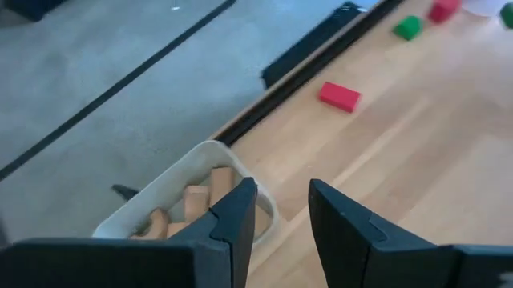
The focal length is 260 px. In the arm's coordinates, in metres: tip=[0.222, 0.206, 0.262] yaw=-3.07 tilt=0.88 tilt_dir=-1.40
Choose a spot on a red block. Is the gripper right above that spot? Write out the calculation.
Red block: pixel (335, 94)
Going straight down, the gripper lands at: (292, 263)
Error right in the image ≈ 0.084 m
Error up in the image ≈ 0.237 m
Image right, in the arm's axes = (cos(yaw), sin(yaw)) = (cos(-3.07), sin(-3.07)) = (-0.997, -0.072)
Image up, in the arm's axes = (-sin(yaw), cos(yaw)) = (0.072, -0.997)
Move = error right · image right + error up · image up = 0.084 · (-0.997, -0.072) + 0.237 · (0.072, -0.997) = (-0.067, -0.242) m
Goal = tip + move = (0.222, 0.206) + (-0.067, -0.242) = (0.155, -0.036) m
Distance to move = √((-0.067)² + (-0.242)²) = 0.251 m
Lined up (within 0.02 m)? 0.251 ≥ 0.02, so no
